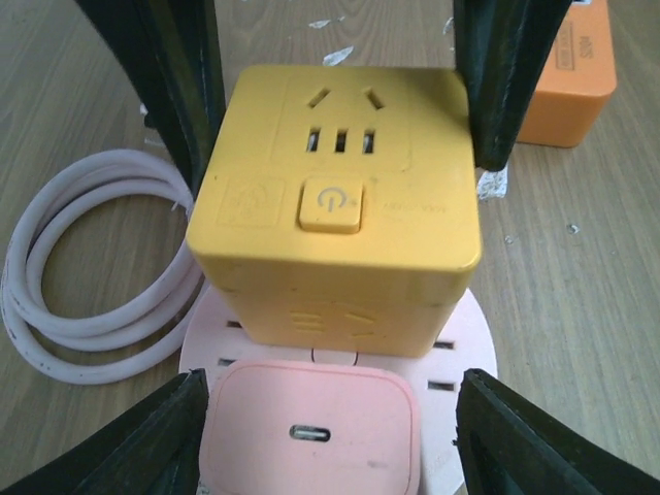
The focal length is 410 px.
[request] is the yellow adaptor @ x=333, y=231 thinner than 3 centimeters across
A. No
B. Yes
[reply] A
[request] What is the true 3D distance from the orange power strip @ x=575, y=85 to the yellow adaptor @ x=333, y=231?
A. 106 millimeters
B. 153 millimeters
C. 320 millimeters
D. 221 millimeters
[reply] B
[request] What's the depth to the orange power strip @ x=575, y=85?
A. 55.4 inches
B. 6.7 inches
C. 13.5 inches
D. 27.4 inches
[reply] B
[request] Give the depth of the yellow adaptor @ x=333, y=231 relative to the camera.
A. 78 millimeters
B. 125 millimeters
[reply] A
